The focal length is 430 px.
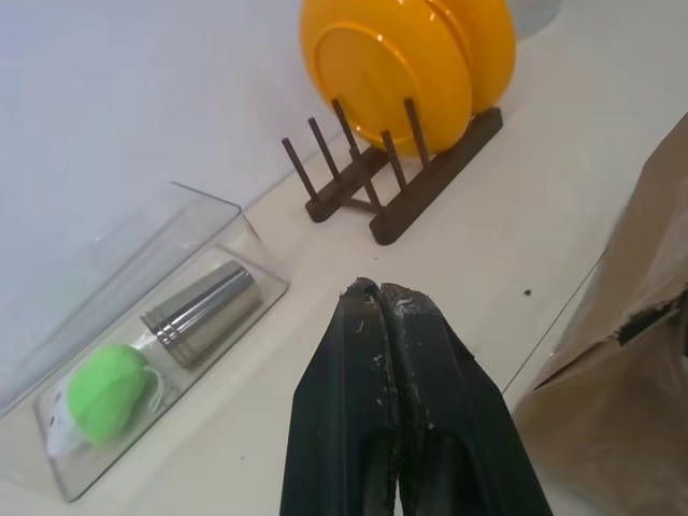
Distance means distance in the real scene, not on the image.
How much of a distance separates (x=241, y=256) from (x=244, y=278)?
88mm

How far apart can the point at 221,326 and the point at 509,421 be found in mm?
326

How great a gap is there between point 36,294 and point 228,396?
0.247m

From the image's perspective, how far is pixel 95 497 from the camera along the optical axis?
304 millimetres

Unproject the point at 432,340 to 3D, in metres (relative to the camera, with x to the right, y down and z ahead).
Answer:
(0.014, 0.013, 0.070)

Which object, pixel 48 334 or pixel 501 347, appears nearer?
pixel 501 347

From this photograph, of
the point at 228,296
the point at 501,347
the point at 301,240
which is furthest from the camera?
the point at 301,240

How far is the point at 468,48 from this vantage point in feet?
1.215

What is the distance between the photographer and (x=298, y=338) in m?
0.342

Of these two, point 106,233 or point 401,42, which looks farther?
point 106,233

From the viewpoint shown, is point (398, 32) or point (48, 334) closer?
point (398, 32)

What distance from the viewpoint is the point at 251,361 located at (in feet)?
1.126

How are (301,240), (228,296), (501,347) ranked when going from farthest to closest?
(301,240) > (228,296) > (501,347)

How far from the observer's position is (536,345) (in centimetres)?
26.1

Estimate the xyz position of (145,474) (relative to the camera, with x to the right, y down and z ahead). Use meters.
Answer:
(-0.142, 0.153, 0.303)

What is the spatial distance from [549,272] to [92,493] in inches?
14.24

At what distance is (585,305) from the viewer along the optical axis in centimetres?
26.2

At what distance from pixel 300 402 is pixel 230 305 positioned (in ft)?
1.008

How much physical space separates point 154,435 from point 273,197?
296 mm

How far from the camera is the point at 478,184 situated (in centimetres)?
39.3

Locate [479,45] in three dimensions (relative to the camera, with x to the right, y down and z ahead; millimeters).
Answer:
(117, -186, 365)

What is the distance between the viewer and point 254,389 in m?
0.322

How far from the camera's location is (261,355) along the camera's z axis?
0.344 metres
